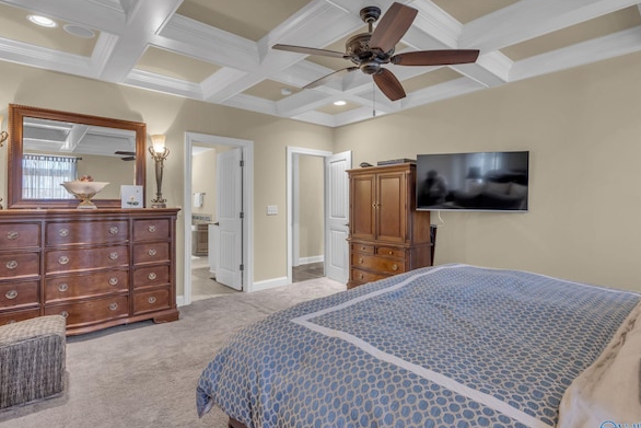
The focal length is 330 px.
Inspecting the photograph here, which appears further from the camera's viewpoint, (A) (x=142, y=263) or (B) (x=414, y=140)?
(B) (x=414, y=140)

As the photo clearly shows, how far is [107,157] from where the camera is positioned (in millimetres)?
3701

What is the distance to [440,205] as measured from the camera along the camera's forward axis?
3968 mm

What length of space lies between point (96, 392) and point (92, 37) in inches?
117

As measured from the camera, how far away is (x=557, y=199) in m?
3.42

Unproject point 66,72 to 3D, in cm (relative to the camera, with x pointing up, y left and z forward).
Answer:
(146, 264, 340)

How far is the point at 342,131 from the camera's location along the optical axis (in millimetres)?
5711

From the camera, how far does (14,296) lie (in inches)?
111

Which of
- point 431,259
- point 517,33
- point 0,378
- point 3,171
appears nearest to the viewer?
point 0,378

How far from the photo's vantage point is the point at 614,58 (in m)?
3.08

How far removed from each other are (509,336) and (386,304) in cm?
54

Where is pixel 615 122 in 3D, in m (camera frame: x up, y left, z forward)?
(0.85, -2.71, 3.09)

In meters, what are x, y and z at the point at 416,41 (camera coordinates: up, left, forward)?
(1.45, -0.80, 2.78)

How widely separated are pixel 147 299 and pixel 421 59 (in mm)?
3431

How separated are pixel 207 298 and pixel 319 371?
385cm

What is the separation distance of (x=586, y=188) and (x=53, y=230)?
198 inches

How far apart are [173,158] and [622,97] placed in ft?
15.6

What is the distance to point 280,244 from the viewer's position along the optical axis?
5.23 meters

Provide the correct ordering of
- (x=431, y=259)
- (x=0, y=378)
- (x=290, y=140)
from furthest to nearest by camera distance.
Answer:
(x=290, y=140) > (x=431, y=259) > (x=0, y=378)

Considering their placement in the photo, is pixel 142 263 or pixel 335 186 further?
pixel 335 186

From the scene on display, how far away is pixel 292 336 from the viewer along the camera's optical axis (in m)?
1.33

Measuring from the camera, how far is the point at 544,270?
3522 millimetres
